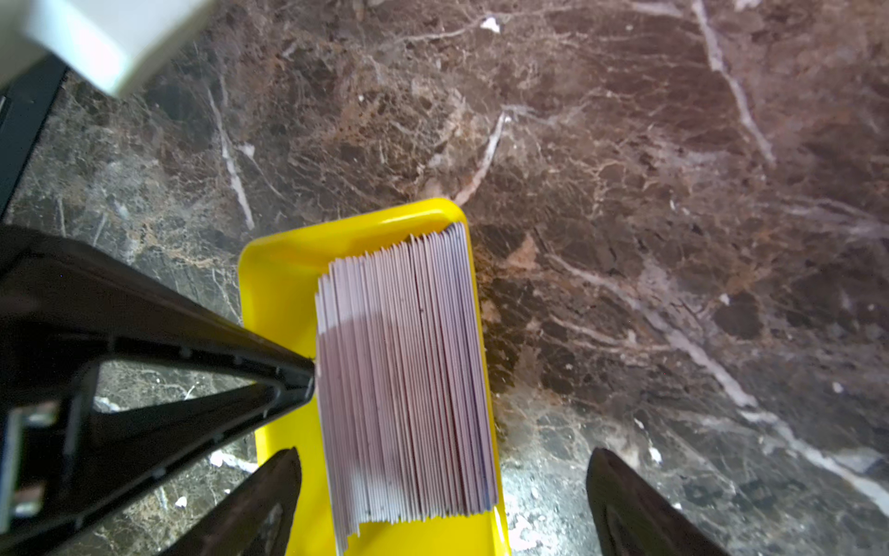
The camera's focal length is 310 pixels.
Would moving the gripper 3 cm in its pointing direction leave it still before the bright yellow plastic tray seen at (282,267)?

Yes

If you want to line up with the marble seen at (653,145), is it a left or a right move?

Right, no doubt.

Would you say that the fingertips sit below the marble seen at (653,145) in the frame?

Yes.

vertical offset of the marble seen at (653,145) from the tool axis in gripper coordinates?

The TCP, moving up or down in the gripper frame to center on the marble seen at (653,145), needs to go 79 mm up.

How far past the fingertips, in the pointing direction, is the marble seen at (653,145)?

It's 79 mm.

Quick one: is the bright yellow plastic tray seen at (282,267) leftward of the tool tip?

Yes

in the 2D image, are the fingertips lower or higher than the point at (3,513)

The fingertips are higher in the 2D image.

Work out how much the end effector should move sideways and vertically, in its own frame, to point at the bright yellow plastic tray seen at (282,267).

The gripper should go 66 mm left and 36 mm up.

